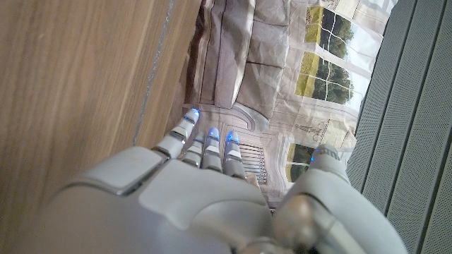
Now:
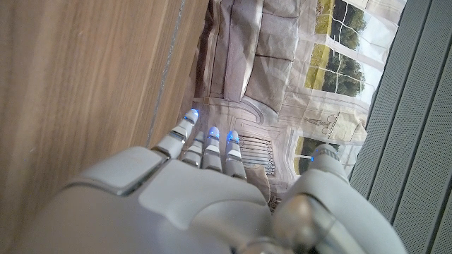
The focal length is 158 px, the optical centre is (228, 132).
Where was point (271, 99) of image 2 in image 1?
[262, 105]
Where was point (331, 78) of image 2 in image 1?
[321, 86]
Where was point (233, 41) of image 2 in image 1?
[224, 48]
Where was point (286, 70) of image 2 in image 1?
[277, 77]
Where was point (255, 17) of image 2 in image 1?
[246, 24]
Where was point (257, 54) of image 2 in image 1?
[248, 61]
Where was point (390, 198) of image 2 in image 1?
[380, 203]
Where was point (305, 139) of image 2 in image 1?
[297, 146]
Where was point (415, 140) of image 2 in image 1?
[402, 146]
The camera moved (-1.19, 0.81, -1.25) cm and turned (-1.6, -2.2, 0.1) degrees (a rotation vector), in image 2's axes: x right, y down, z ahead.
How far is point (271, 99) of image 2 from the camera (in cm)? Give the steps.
In image 1: (262, 105)
Lens distortion: small
Corrected for the turn = (262, 105) rotated by (1.6, 2.2, -0.1) degrees = (269, 100)
Disparity in x = 269 - 271 = -2 px, too small to triangulate
Depth by eye: about 64.7 cm
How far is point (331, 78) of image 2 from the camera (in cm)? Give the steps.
In image 1: (321, 86)
Lens distortion: small
Corrected for the turn = (321, 86) rotated by (1.6, 2.2, -0.1) degrees = (330, 80)
Disparity in y = 80 - 78 = 2 px, too small to triangulate
Depth by eye: about 60.9 cm
